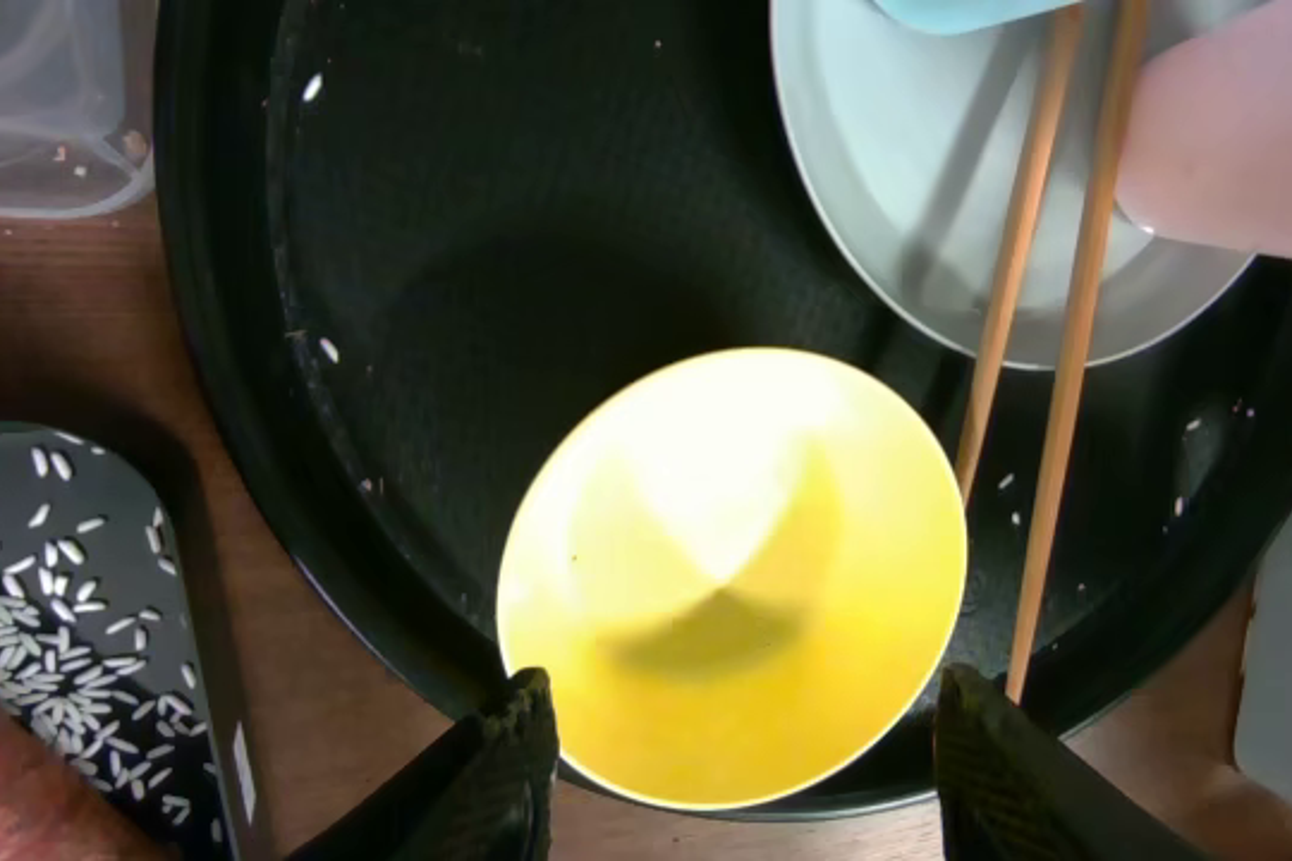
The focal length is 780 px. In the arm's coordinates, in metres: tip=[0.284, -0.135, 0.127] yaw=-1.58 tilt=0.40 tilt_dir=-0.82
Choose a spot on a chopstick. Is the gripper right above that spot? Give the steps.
Chopstick: at (1135, 60)
Spot straight below the gripper: (612, 472)
Gap right in the image ~ 0.162 m
Gap up in the image ~ 0.120 m
Image right, in the arm's axes = (cos(yaw), sin(yaw)) = (cos(-1.58), sin(-1.58)) = (-0.009, -1.000)
Image up, in the arm's axes = (-sin(yaw), cos(yaw)) = (1.000, -0.009)
Move = gap right * image right + gap up * image up = 0.162 * (-0.009, -1.000) + 0.120 * (1.000, -0.009) = (0.119, -0.163) m
New position = tip + move = (0.284, -0.135) + (0.119, -0.163) = (0.403, -0.298) m
Distance to move = sqrt(0.119**2 + (-0.163)**2) = 0.202 m
Lined up (within 0.02 m)? 0.202 >= 0.02, so no
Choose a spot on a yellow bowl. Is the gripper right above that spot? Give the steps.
Yellow bowl: at (735, 565)
Spot straight below the gripper: (612, 472)
Gap right in the image ~ 0.038 m
Gap up in the image ~ -0.034 m
Image right, in the arm's axes = (cos(yaw), sin(yaw)) = (cos(-1.58), sin(-1.58)) = (-0.009, -1.000)
Image up, in the arm's axes = (-sin(yaw), cos(yaw)) = (1.000, -0.009)
Move = gap right * image right + gap up * image up = 0.038 * (-0.009, -1.000) + (-0.034) * (1.000, -0.009) = (-0.034, -0.038) m
New position = tip + move = (0.284, -0.135) + (-0.034, -0.038) = (0.250, -0.173) m
Distance to move = sqrt((-0.034)**2 + (-0.038)**2) = 0.051 m
Lined up (within 0.02 m)? 0.051 >= 0.02, so no
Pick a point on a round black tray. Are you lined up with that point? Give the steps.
Round black tray: at (513, 216)
Spot straight below the gripper: (612, 472)
Gap right in the image ~ -0.024 m
Gap up in the image ~ 0.068 m
Image right, in the arm's axes = (cos(yaw), sin(yaw)) = (cos(-1.58), sin(-1.58)) = (-0.009, -1.000)
Image up, in the arm's axes = (-sin(yaw), cos(yaw)) = (1.000, -0.009)
Move = gap right * image right + gap up * image up = -0.024 * (-0.009, -1.000) + 0.068 * (1.000, -0.009) = (0.068, 0.023) m
New position = tip + move = (0.284, -0.135) + (0.068, 0.023) = (0.352, -0.112) m
Distance to move = sqrt(0.068**2 + 0.023**2) = 0.072 m
Lined up (within 0.02 m)? 0.072 >= 0.02, so no
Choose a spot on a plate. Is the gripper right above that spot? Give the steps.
Plate: at (905, 104)
Spot straight below the gripper: (612, 472)
Gap right in the image ~ 0.087 m
Gap up in the image ~ 0.104 m
Image right, in the arm's axes = (cos(yaw), sin(yaw)) = (cos(-1.58), sin(-1.58)) = (-0.009, -1.000)
Image up, in the arm's axes = (-sin(yaw), cos(yaw)) = (1.000, -0.009)
Move = gap right * image right + gap up * image up = 0.087 * (-0.009, -1.000) + 0.104 * (1.000, -0.009) = (0.103, -0.088) m
New position = tip + move = (0.284, -0.135) + (0.103, -0.088) = (0.387, -0.223) m
Distance to move = sqrt(0.103**2 + (-0.088)**2) = 0.135 m
Lined up (within 0.02 m)? 0.135 >= 0.02, so no
